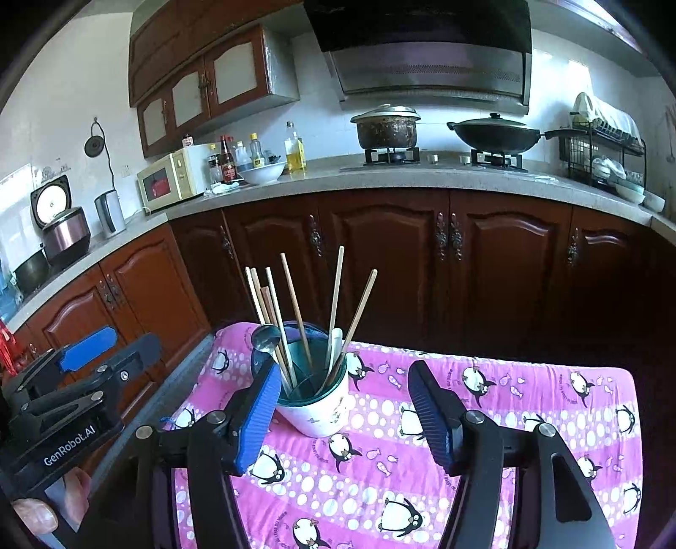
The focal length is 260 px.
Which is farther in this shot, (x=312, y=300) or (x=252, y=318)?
(x=252, y=318)

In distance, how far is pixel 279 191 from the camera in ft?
2.476

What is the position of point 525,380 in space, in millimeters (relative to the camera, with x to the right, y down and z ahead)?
(274, 119, 303)

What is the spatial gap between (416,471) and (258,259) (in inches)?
34.75

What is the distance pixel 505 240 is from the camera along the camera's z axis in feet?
2.045

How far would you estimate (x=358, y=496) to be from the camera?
10.14 inches

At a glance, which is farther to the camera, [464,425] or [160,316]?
[160,316]

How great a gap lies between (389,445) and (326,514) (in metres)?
0.129

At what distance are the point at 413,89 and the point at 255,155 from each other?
0.804m

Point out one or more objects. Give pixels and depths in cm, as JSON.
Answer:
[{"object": "metal spoon", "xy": [265, 338], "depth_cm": 31.7}, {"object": "pink penguin cloth", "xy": [507, 406], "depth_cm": 30.0}, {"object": "white cup", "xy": [319, 412], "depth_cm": 28.8}, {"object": "white spoon", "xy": [336, 338], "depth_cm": 31.0}]

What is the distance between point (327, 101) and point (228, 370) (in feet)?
4.047

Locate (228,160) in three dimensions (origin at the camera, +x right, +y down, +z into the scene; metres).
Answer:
(-0.544, -0.678, 1.048)

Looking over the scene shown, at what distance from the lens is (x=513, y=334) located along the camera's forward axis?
76.9cm

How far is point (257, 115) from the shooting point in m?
1.123

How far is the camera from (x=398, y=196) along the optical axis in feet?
2.194

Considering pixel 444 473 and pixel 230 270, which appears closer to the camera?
pixel 444 473

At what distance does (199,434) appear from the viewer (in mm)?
71

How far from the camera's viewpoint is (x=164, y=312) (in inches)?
41.21
